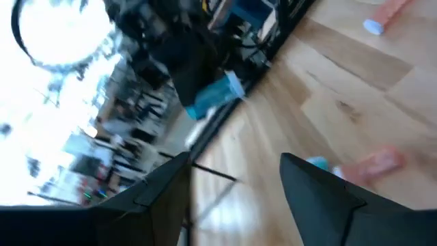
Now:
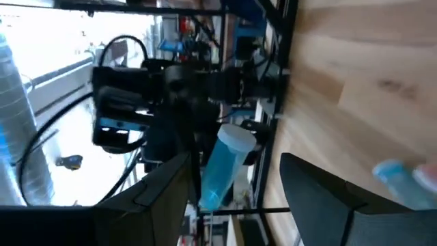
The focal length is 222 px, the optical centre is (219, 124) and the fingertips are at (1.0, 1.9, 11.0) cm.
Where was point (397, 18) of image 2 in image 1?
[373, 62]
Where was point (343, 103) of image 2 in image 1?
[305, 107]
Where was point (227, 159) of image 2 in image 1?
[222, 93]
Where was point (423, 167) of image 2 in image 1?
[341, 167]
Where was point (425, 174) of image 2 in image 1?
[343, 172]
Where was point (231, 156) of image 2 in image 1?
[227, 92]
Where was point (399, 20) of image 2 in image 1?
[373, 63]
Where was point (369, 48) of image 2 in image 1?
[344, 74]
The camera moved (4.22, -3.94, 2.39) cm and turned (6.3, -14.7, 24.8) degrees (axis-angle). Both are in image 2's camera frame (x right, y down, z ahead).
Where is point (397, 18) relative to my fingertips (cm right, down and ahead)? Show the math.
Match in image 1: (373, 62)
Lens distortion: small
Corrected for the turn = (373, 62) rotated by (-6.3, 14.7, -24.8) degrees = (418, -6)
Disparity in y = -6 - 18 = -24 px
Pixels from centre = -6 - 124 = -130 px
Depth = (focal length * move down - pixels from centre * move ahead) / disparity = (222 * (-3.94) - (-130) * 2.39) / (-24) = (-874.68 - (-310.7)) / (-24) = -563.98 / (-24) = 23.5 cm
Right of the camera: about 19.1 cm
Down from the camera: about -11.4 cm
From the fingertips = (right, down, depth) - fingertips = (19.1, -11.4, 23.5) - (1.0, 1.9, 11.0) = (18.1, -13.3, 12.5) cm
Would the fingertips close on that exact spot? no
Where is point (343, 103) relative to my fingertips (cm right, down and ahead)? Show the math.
Match in image 1: (305, 107)
Lens distortion: small
Corrected for the turn = (305, 107) rotated by (-6.3, 14.7, -24.8) degrees = (363, 78)
Disparity in y = 78 - 103 = -25 px
Pixels from centre = 78 - 124 = -46 px
Depth = (focal length * move down - pixels from centre * move ahead) / disparity = (222 * (-3.94) - (-46) * 2.39) / (-25) = (-874.68 - (-109.94)) / (-25) = -764.74 / (-25) = 30.6 cm
Right of the camera: about 17.2 cm
Down from the camera: about -3.0 cm
From the fingertips = (right, down, depth) - fingertips = (17.2, -3.0, 30.6) - (1.0, 1.9, 11.0) = (16.2, -4.9, 19.6) cm
Would the fingertips close on that exact spot? no
